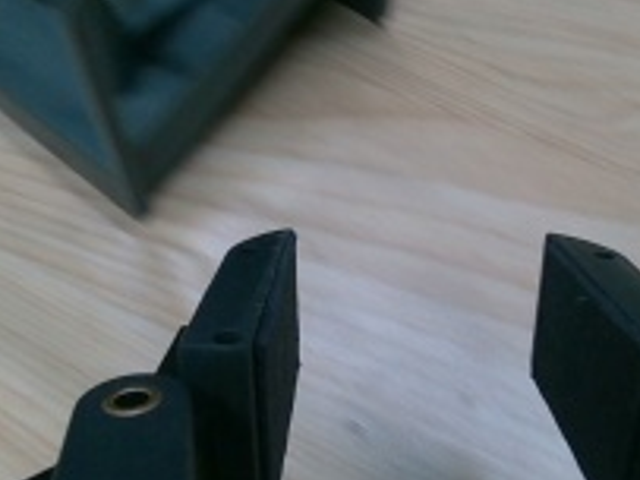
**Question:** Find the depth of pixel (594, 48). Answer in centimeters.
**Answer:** 19.3 cm.

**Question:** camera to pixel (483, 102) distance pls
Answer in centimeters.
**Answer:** 18.2 cm.

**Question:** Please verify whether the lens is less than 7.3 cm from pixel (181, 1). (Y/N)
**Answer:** N.

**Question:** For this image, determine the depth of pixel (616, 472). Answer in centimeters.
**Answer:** 7.7 cm.

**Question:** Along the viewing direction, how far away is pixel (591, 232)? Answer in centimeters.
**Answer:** 15.8 cm.

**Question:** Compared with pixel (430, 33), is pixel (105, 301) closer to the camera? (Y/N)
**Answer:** Y.

